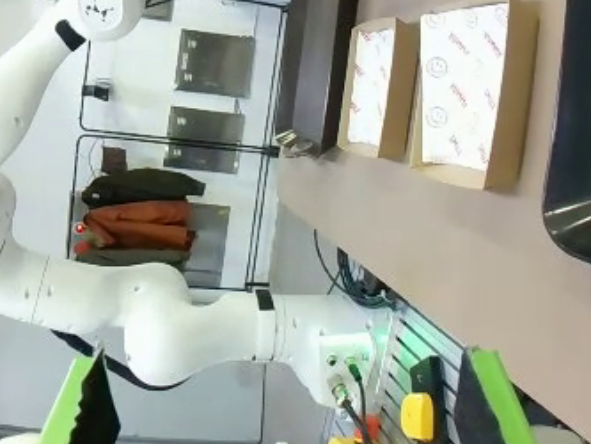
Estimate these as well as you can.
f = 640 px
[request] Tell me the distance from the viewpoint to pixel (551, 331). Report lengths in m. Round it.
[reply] That's 0.40 meters.
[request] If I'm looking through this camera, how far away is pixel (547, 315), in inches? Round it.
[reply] Looks like 16 inches.
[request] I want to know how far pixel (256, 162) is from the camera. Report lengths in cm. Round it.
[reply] Around 447 centimeters.
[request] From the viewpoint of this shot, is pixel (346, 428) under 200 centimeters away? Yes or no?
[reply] yes
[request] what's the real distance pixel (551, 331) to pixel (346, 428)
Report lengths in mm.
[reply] Approximately 652 millimeters.
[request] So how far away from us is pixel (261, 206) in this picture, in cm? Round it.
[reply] Close to 450 centimeters.
